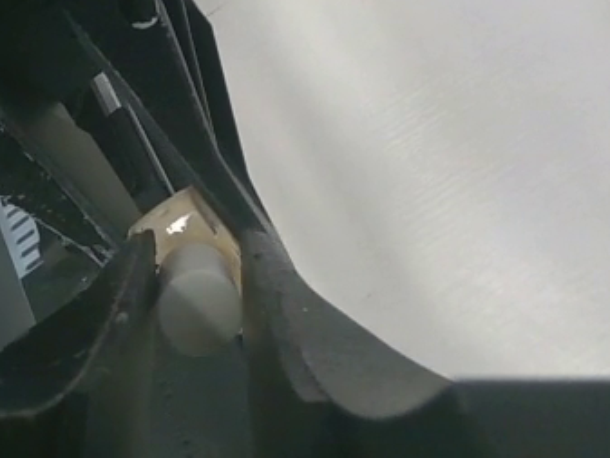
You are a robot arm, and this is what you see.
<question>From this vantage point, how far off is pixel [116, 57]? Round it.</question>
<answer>Looks like 14 cm.</answer>
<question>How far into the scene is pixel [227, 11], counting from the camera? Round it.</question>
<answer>That's 47 cm.</answer>
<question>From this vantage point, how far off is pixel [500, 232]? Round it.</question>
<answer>Depth: 40 cm.</answer>
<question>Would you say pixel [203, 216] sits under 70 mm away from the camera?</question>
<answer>Nope</answer>
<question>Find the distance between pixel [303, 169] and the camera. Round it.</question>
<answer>44 cm, roughly.</answer>
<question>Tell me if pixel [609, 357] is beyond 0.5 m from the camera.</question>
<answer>Nope</answer>
